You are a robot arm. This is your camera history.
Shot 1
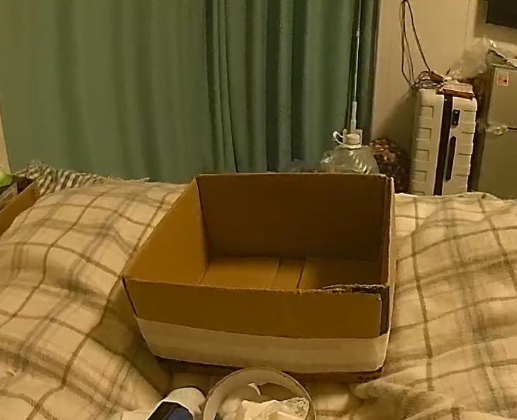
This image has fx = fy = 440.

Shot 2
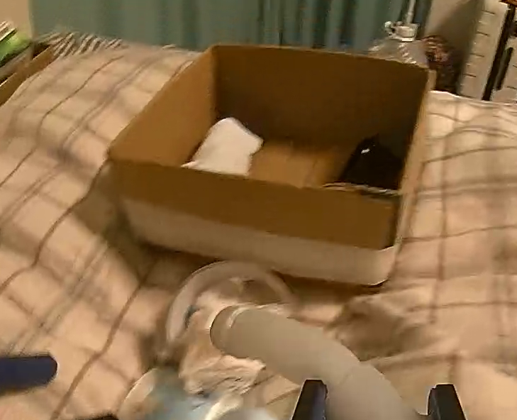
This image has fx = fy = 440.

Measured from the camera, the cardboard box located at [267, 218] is 0.29 m away.
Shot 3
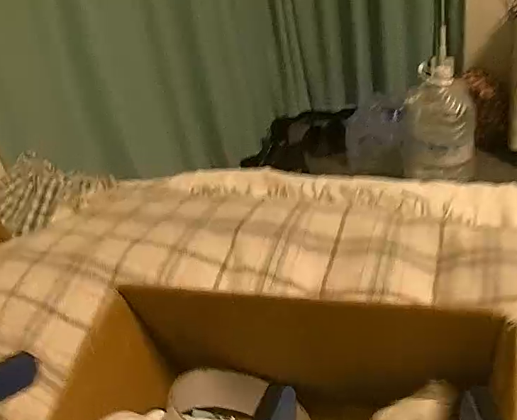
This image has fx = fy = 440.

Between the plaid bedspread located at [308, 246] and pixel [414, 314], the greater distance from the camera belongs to the plaid bedspread located at [308, 246].
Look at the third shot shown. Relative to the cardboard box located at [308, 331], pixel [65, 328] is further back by 0.11 m.
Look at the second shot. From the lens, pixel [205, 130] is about 0.46 m away.
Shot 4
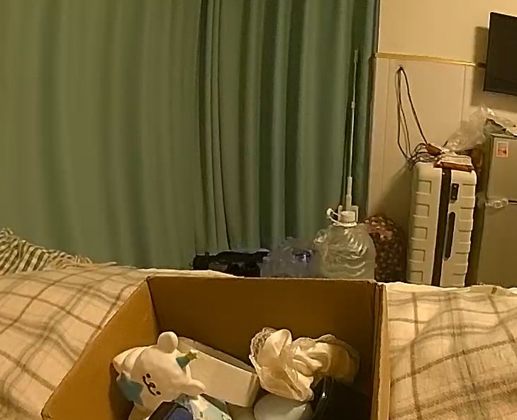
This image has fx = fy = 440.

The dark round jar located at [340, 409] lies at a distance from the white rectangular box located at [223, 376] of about 0.10 m.
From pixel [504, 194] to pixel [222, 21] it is 1.75 m.
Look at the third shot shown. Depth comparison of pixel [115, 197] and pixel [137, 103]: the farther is pixel [137, 103].
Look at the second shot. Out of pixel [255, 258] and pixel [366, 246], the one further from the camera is pixel [255, 258].
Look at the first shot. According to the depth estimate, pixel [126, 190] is 0.63 m from the camera.
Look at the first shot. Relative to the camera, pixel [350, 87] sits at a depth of 2.37 m.
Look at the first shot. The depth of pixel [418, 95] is 1.95 m.
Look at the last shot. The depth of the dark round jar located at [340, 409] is 0.31 m.
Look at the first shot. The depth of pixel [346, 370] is 0.34 m.
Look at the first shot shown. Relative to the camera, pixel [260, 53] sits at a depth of 2.39 m.
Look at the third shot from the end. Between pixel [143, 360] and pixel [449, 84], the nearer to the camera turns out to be pixel [143, 360].
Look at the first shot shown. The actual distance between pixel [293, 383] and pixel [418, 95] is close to 1.92 m.
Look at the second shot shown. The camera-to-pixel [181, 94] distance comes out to 0.40 m.
